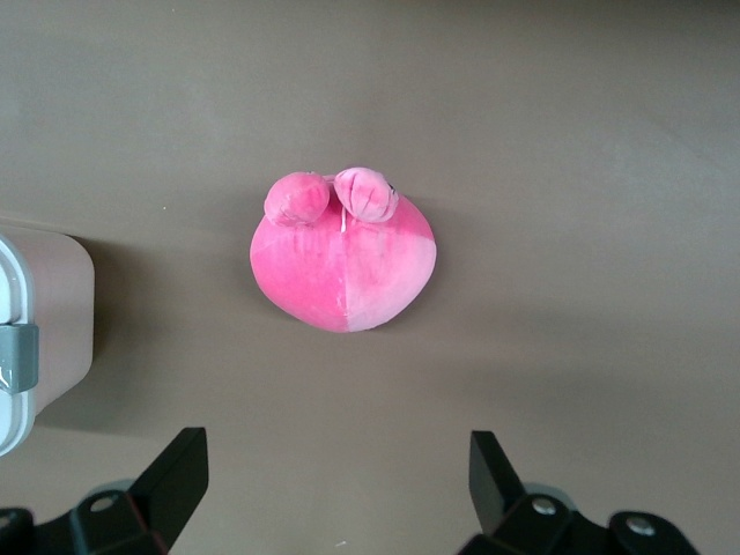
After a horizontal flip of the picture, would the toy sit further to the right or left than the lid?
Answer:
left
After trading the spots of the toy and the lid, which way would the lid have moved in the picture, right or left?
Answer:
right
